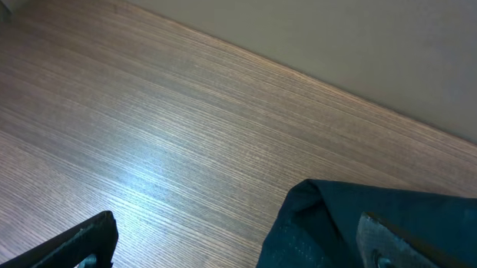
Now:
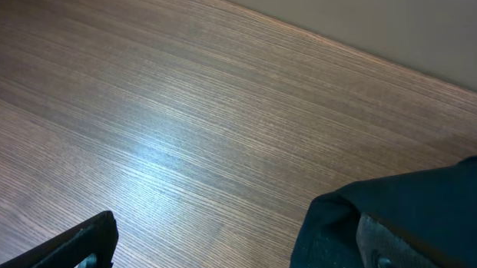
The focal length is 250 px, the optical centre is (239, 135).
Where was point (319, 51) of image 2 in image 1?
[303, 88]
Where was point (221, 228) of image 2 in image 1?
[206, 260]
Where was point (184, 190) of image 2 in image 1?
[170, 221]
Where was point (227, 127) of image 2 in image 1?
[215, 159]
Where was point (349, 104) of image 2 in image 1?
[331, 140]
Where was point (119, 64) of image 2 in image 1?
[112, 94]
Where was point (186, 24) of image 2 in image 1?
[179, 59]
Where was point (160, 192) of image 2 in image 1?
[147, 223]
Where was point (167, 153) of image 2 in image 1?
[155, 184]
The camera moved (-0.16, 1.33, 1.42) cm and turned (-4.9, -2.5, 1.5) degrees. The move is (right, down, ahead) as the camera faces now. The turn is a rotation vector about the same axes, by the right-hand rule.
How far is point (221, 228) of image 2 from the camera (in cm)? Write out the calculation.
Same point in image 1: (206, 260)
Lens distortion: small
Without the rotation = (206, 260) rotated by (4.9, 2.5, -1.5) degrees = (221, 234)
Parallax in y = 234 - 228 = 6 px, too small to triangulate
Estimated depth ≈ 26.0 cm
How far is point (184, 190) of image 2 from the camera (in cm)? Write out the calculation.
Same point in image 1: (170, 221)
Lens distortion: small
Without the rotation = (170, 221) rotated by (4.9, 2.5, -1.5) degrees = (185, 199)
Parallax in y = 199 - 190 = 9 px, too small to triangulate
Estimated depth ≈ 27.5 cm
